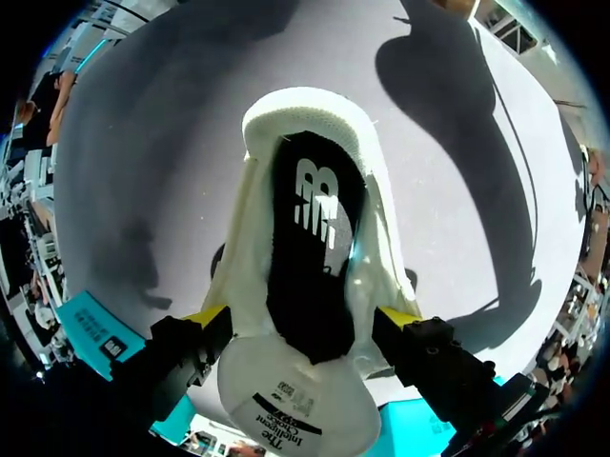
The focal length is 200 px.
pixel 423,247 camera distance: 6.8 inches
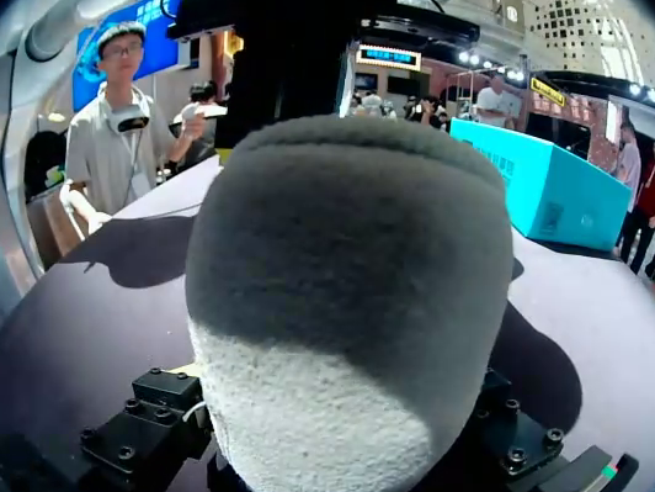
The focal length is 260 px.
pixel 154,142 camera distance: 33.4 inches
